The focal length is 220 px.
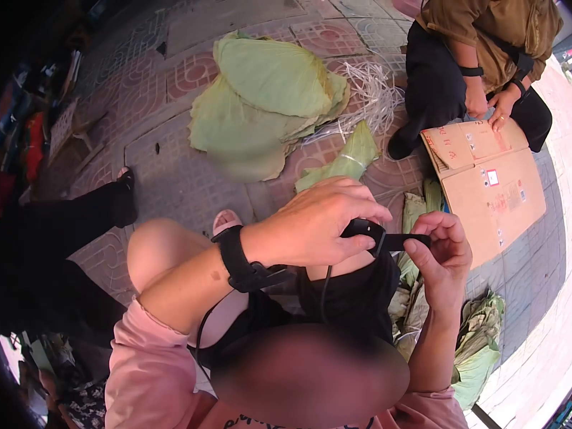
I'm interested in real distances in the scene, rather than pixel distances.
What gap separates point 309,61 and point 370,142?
0.354 metres

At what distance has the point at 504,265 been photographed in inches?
25.80

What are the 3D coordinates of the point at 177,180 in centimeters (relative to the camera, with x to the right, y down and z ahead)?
(-42.3, -13.2, 77.2)

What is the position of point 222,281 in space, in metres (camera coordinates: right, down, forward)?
(-0.058, 0.059, 0.185)

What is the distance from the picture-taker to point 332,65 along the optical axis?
2.493 feet

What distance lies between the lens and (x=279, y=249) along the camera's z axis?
0.187 m

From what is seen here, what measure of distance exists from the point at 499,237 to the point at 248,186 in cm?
81.7

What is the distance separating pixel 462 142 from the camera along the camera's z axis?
0.441 meters

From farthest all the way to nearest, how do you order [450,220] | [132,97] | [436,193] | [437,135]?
1. [132,97]
2. [436,193]
3. [437,135]
4. [450,220]

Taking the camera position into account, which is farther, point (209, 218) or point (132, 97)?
point (132, 97)

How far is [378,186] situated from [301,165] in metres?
0.276

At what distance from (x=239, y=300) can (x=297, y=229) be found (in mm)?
244

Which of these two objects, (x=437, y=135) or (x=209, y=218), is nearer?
(x=437, y=135)

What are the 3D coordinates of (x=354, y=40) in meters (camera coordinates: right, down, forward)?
(0.297, -0.853, 0.782)

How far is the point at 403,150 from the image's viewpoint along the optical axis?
0.670m

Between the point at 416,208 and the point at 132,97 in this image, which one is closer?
the point at 416,208

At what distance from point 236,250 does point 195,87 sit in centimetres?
93.2

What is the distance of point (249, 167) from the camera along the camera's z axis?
0.700 meters

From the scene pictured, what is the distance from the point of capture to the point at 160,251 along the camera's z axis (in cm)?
23.3

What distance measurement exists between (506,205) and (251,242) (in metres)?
0.732

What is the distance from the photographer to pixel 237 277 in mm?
186

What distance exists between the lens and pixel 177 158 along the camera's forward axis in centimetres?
77.7

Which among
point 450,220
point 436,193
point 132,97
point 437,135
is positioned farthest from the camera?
point 132,97
